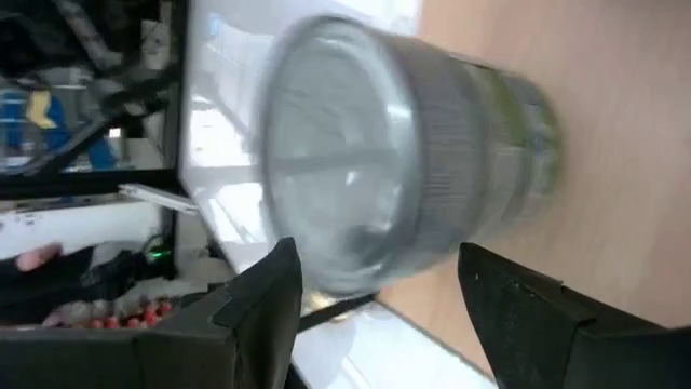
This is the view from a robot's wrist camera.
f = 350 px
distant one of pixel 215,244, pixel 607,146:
pixel 215,244
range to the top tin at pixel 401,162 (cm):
8.8
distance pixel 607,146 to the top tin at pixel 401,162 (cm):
9.3
